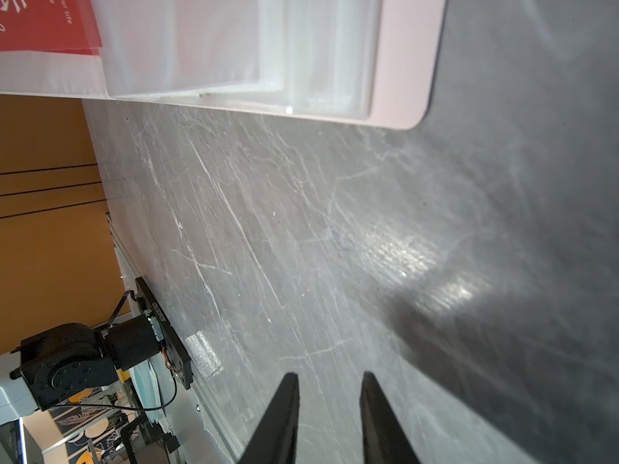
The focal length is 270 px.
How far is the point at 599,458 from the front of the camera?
0.063 metres

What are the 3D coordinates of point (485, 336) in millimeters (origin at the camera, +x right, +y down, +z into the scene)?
(51, 28, 76)

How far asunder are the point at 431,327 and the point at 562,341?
0.034 meters

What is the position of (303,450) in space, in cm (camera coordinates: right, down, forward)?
(-0.4, 14.0, 19.0)

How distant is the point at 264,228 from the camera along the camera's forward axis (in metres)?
0.152

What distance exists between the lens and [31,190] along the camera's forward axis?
53.7 centimetres

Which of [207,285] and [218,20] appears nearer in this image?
[218,20]

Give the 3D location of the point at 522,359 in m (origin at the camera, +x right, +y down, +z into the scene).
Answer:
(0.058, 0.032, 0.070)

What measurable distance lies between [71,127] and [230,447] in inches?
22.59

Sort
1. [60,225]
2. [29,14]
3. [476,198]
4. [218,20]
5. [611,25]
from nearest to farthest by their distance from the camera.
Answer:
[611,25] < [476,198] < [218,20] < [29,14] < [60,225]

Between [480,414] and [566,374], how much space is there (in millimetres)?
30

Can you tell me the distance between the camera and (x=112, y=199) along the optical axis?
1.685 ft

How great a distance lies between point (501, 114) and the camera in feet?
0.199

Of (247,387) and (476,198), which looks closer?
(476,198)

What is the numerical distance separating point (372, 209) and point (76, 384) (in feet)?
1.459

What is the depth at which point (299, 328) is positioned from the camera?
0.497ft

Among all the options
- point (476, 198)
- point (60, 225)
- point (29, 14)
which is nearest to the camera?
point (476, 198)

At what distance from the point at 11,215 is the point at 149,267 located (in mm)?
325

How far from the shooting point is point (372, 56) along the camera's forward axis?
0.077 meters

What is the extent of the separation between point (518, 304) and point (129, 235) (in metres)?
0.550

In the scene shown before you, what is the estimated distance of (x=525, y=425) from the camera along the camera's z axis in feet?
0.242

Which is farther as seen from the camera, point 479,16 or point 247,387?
point 247,387

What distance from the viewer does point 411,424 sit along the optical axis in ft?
0.351
